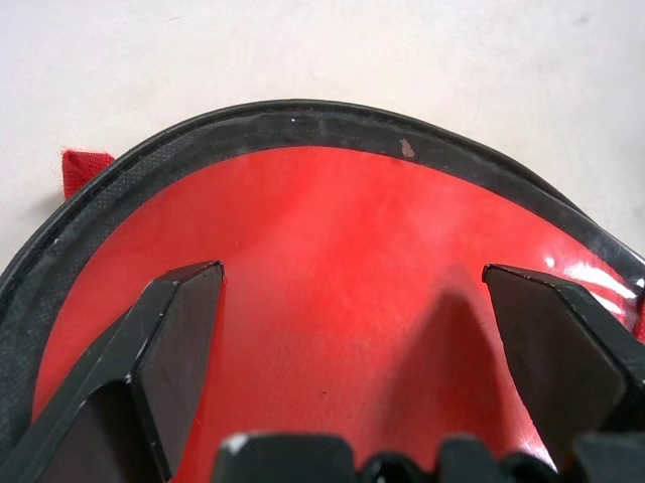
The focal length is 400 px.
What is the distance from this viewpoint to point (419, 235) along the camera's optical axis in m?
0.119

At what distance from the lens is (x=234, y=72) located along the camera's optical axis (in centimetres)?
15.1

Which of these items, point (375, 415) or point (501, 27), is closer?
point (375, 415)

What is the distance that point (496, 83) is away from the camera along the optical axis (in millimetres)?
174

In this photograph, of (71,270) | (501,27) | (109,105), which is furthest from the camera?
(501,27)

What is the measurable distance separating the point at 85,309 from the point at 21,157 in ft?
0.206

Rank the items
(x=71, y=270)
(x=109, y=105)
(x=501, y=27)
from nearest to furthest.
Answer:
(x=71, y=270), (x=109, y=105), (x=501, y=27)

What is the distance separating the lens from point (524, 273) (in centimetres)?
9.3

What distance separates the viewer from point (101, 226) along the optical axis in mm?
100

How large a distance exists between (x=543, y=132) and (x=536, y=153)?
13 millimetres

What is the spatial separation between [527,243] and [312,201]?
0.225ft

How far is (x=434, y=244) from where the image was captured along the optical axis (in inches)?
4.66

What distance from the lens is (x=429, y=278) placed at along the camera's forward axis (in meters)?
0.113

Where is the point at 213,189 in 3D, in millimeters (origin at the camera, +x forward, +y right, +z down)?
(114, -31, -15)

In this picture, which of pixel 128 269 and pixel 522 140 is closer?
pixel 128 269

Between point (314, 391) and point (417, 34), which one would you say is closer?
point (314, 391)

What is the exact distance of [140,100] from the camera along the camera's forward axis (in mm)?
137

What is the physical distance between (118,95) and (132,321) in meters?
0.102

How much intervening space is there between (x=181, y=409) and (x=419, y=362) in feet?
0.192

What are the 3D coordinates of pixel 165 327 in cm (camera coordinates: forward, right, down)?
(6.7, -2.6, 1.4)

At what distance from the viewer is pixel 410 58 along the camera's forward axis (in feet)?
0.566

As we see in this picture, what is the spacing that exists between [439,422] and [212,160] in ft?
0.307

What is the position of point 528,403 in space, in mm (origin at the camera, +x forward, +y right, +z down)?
(83, 44, 34)
